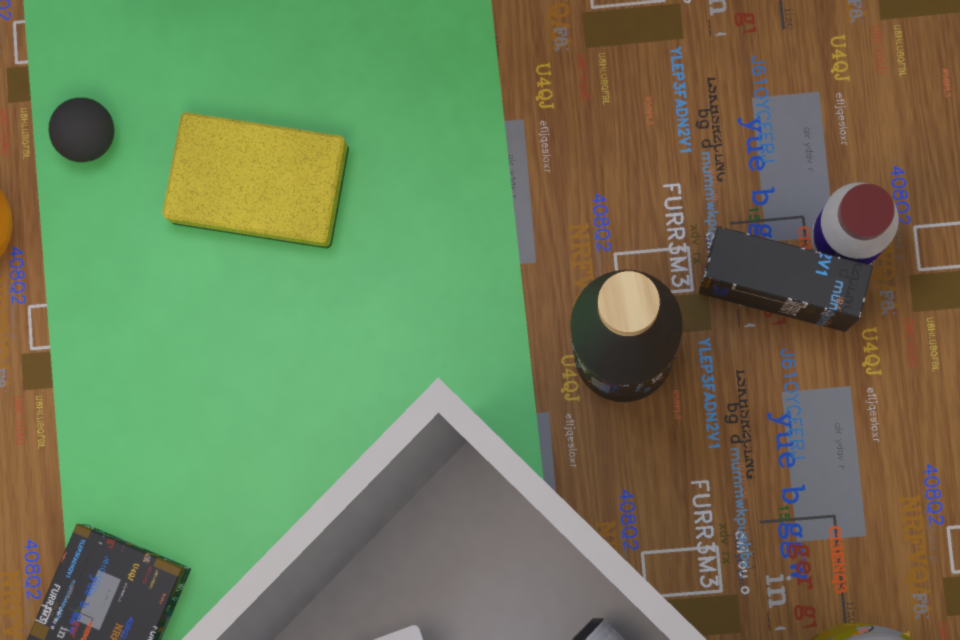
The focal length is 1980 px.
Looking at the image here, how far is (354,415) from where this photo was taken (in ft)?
3.94

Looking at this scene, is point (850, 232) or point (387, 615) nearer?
point (850, 232)

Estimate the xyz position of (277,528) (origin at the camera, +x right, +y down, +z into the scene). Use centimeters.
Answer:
(-12.2, 12.6, 119.4)

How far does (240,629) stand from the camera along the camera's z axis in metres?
1.01

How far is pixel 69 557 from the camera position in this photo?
3.845 ft

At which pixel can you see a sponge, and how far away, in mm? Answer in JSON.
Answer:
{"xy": [256, 180], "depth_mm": 1196}

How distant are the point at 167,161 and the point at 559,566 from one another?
34.7cm

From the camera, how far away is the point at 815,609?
1169mm

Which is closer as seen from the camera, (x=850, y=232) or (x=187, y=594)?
(x=850, y=232)

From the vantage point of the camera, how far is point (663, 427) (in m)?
1.19

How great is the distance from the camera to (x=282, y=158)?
1196mm

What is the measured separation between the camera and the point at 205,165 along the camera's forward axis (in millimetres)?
1199

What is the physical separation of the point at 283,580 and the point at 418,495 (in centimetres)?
20.0

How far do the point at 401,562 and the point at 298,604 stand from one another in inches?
2.91

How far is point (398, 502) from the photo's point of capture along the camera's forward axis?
1147 mm

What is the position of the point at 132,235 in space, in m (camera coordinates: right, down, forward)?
(-0.215, -0.052, 1.222)

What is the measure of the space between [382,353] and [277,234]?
96 millimetres
